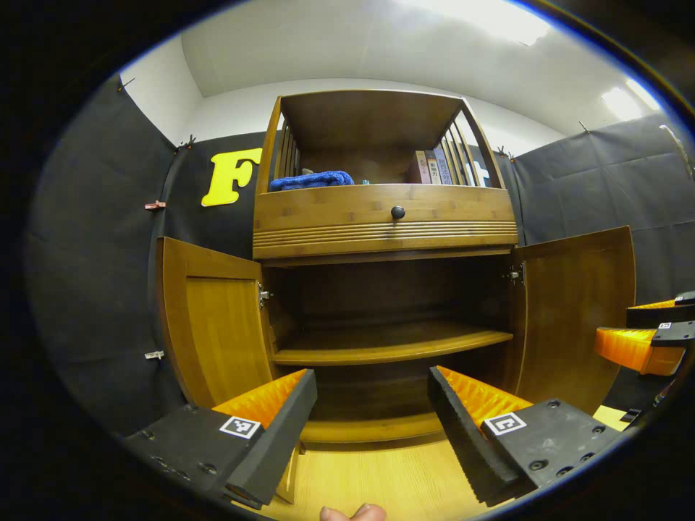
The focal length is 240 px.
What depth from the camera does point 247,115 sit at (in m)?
0.99

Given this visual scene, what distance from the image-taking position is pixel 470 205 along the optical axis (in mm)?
432

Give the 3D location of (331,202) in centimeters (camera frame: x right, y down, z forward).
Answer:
(-3.4, -13.0, 44.7)

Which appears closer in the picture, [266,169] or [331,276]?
[266,169]

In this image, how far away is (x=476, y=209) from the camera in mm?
430

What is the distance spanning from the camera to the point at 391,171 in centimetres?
88.1

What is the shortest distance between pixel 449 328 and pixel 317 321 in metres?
0.43

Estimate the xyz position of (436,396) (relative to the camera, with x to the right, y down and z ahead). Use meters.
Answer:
(0.053, 0.096, 0.112)

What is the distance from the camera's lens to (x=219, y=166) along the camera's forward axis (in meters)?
0.90

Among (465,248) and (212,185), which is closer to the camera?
(465,248)

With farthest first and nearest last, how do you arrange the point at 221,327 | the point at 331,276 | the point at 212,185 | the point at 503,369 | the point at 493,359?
the point at 212,185
the point at 331,276
the point at 493,359
the point at 503,369
the point at 221,327

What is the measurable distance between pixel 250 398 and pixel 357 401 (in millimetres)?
716

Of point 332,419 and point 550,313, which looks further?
point 332,419

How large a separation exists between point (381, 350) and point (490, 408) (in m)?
0.41

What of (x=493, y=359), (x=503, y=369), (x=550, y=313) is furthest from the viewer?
(x=493, y=359)

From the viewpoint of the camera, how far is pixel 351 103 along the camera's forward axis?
0.58 m

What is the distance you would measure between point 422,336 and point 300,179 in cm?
52.4

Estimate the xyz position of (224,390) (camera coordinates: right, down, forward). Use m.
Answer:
(-0.153, 0.175, 0.209)

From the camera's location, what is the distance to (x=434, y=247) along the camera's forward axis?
16.77 inches

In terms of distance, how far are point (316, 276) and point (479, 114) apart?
173.4 cm

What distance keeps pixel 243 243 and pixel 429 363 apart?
0.90 metres

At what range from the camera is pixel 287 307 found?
2.066ft

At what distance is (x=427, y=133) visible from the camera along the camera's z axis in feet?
2.46
